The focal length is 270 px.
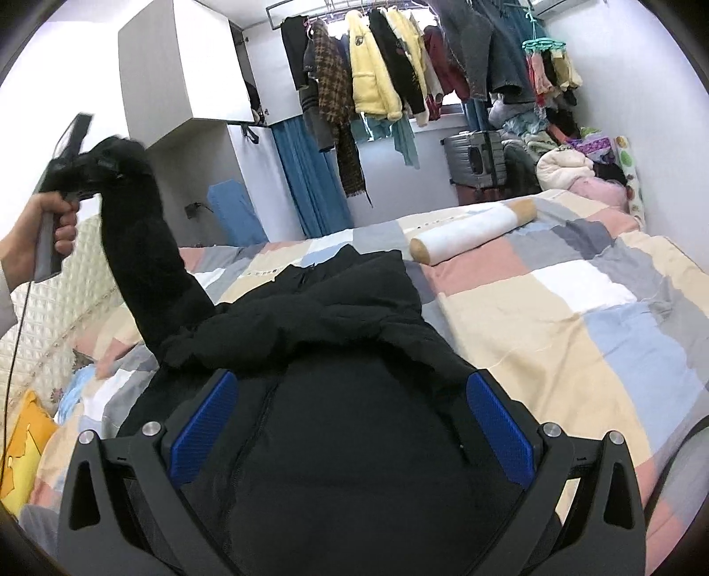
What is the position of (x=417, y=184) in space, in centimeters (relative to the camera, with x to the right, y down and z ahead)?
(57.4, -94.1, 223.1)

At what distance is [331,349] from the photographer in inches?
14.06

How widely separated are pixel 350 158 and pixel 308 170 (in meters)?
0.823

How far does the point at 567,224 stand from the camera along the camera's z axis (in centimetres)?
56.5

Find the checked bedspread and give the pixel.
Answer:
[554,319]

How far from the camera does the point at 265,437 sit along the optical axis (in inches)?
9.79

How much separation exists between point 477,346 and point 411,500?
0.774ft

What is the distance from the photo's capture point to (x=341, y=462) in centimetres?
20.9

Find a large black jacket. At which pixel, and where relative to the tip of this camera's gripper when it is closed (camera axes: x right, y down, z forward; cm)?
(346, 355), offset (-0.9, 4.6, 21.7)

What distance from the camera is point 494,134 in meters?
1.448

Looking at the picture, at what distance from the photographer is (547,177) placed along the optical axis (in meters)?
1.298

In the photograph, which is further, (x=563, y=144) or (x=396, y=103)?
(x=563, y=144)

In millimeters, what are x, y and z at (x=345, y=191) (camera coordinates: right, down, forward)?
(-37, -593, 1543)

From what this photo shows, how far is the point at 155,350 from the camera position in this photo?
397 mm

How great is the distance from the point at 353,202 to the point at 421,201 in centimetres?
61.1

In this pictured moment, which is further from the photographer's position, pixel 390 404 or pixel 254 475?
pixel 390 404

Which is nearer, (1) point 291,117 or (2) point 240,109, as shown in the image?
(2) point 240,109

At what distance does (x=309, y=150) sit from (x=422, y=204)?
1096 millimetres

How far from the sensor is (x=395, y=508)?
16.0 centimetres

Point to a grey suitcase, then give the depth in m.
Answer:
[477, 160], 1.568 m
